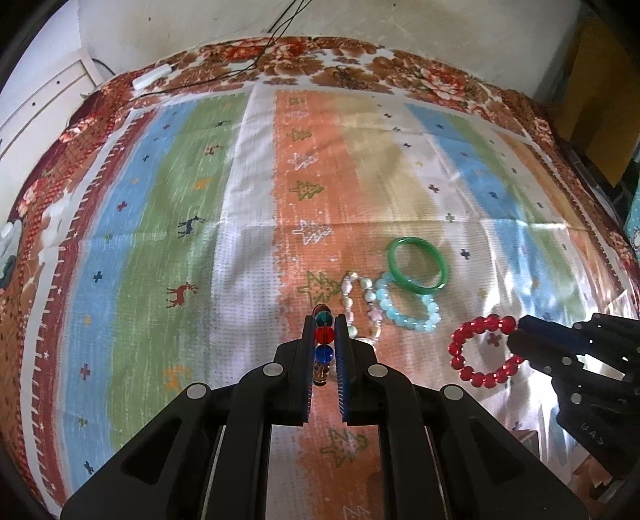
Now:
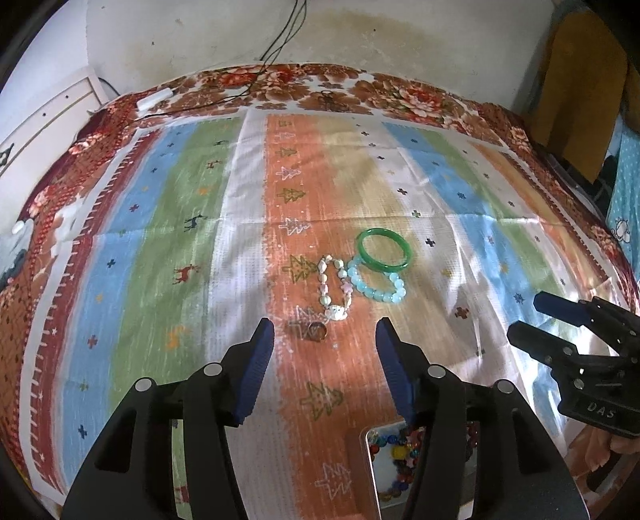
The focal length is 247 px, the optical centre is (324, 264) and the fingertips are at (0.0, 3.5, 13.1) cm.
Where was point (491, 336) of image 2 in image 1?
[521, 366]
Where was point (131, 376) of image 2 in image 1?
[131, 417]
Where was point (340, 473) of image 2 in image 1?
[360, 514]
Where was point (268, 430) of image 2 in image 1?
[286, 479]
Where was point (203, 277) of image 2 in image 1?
[202, 301]
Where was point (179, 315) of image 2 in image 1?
[177, 349]
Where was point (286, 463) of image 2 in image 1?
[305, 508]
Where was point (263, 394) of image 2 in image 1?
[280, 444]
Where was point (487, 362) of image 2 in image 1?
[514, 395]
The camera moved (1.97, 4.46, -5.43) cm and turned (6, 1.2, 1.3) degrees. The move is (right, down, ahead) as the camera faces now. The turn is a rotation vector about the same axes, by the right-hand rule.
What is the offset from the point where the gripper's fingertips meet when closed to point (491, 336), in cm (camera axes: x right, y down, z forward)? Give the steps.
In image 1: (521, 366)
Lens distortion: too large to triangulate
Depth ≈ 25.1 cm
Right of the camera ≈ 21.3 cm
Down from the camera ≈ 9.1 cm
From the fingertips = (right, down, depth) - fingertips = (21.3, 9.1, 25.1) - (0.0, 3.5, 13.1) = (21.3, 5.6, 12.0) cm
Between the fingers? no
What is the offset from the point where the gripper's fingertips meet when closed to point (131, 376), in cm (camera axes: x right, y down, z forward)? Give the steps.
In image 1: (131, 417)
Lens distortion: too large to triangulate
Depth ≈ 17.6 cm
Right of the camera ≈ -19.9 cm
Down from the camera ≈ 11.5 cm
From the fingertips = (right, down, depth) - fingertips = (-19.9, 11.5, 17.6) - (0.0, 3.5, 13.1) = (-19.9, 8.0, 4.5) cm
Between the fingers? no
